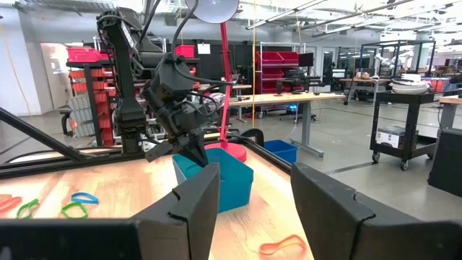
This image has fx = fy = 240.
In the gripper's own coordinates, how far up or down is the small shallow teal-blue plastic bin at pixel <238, 180> from its approach axis?
A. down 18.0 centimeters
B. up 18.0 centimeters
A.
How far is the small shallow teal-blue plastic bin at pixel <238, 180> from me, looking through this camera?
A. 30.0 centimeters
B. 20.9 centimeters
C. 42.9 centimeters
C.
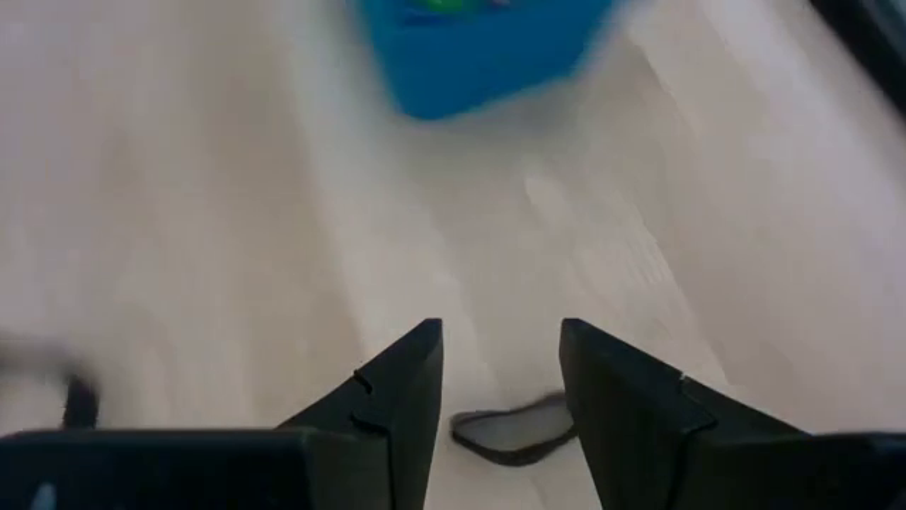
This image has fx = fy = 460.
In the gripper's own coordinates, how far up or down is the small shallow teal-blue plastic bin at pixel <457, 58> from its approach axis?
A. down 6.6 centimeters
B. up 6.6 centimeters
B.
How far is the small shallow teal-blue plastic bin from me, looking through this camera?
A. 2.4 centimeters
B. 19.1 centimeters
C. 4.8 centimeters
D. 9.6 centimeters
B.
